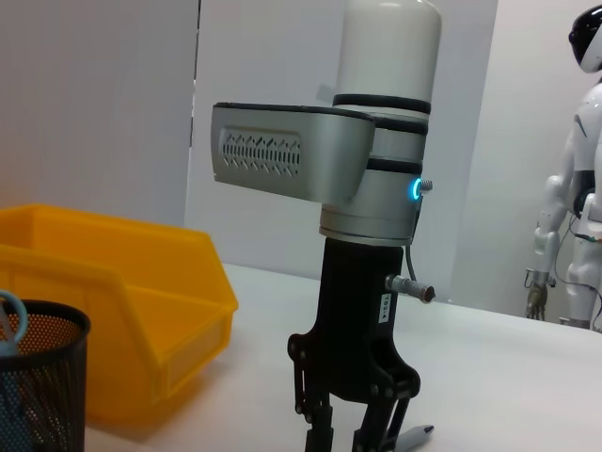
What's the camera's distance to point <368, 41>? Answer in inches. Round it.
11 in
depth of point <134, 52> relative to point <372, 51>, how much more
Answer in inches. Round it.
15 in
I'm trying to figure out if point <124, 266> or point <593, 325> is closer to the camera. Which?
point <124, 266>
Guess how far point <353, 206> is from the lens. Answer in inches. Round it.
12 in
What's the z-distance of point <351, 188> from the camera? Answer in inches. Round it.
11 in
how far point <134, 52> from point <353, 206>
Answer in inches. Round it.
19 in
Point <372, 51> to point <593, 325>, how far? Answer in inches. Round it.
67 in
